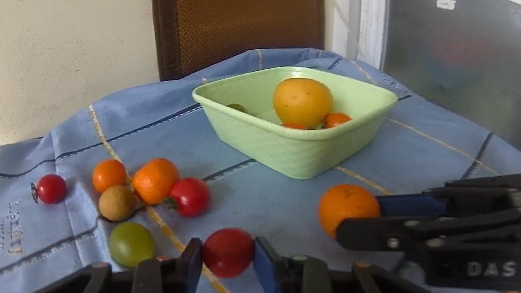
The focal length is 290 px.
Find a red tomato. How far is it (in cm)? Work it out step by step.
Pixel: (227, 249)
Edges: (227, 228), (227, 277)
Size in the image = 277 - 228 = 49 px
True size ≈ 2.4 cm
Distance from the camera = focal length × true size / size in the image = 290 × 2.4 / 49 = 14.2 cm
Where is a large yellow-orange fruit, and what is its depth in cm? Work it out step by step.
Pixel: (302, 101)
Edges: (273, 96), (332, 107)
Size in the image = √((332 - 273)² + (107 - 96)²) = 60 px
True size ≈ 6.1 cm
Distance from the camera = focal length × true size / size in the image = 290 × 6.1 / 60 = 29.5 cm
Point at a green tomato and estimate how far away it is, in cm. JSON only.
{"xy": [131, 244], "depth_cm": 16.3}
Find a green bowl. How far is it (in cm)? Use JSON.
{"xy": [298, 153], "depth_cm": 21.7}
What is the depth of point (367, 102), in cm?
30.0
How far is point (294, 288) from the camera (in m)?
0.100
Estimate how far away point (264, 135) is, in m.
0.227
